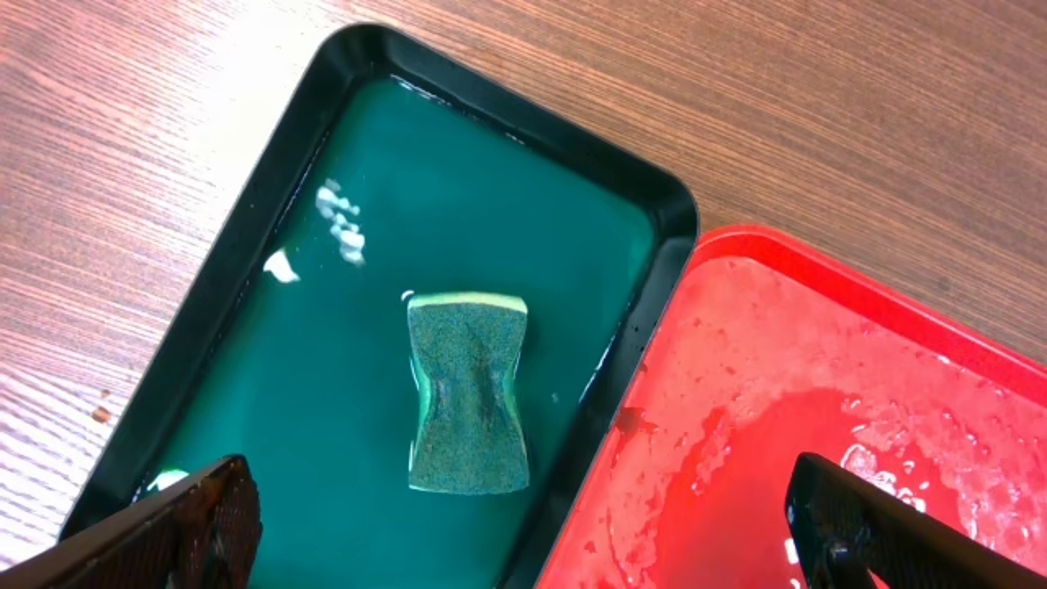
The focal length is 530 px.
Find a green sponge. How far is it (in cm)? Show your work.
Location: (470, 393)
Opposite edges: (466, 291), (468, 494)
Apparent size = √((468 − 466)² + (494 − 291)²) = 203 px
Actual size ≈ 9.0 cm
Depth = focal length × actual size ÷ apparent size = 530 × 9.0 ÷ 203 = 23.5 cm
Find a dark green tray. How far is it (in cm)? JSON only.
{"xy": [360, 328], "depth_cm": 26.0}
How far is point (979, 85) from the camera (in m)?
0.30
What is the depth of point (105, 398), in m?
0.25
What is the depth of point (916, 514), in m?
0.07
